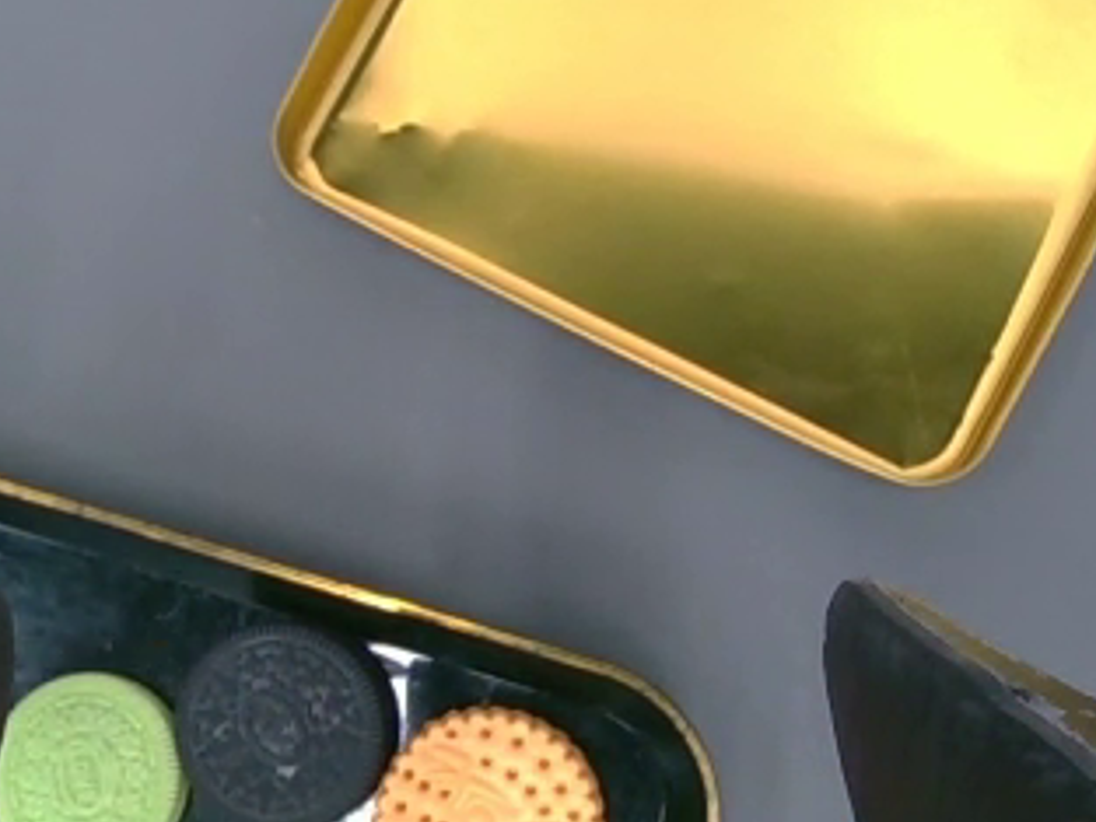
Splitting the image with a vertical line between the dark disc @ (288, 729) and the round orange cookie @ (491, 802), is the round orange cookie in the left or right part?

right

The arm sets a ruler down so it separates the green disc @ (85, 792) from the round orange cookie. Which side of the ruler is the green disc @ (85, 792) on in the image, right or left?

left

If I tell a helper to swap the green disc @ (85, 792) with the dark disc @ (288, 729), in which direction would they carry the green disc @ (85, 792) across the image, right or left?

right

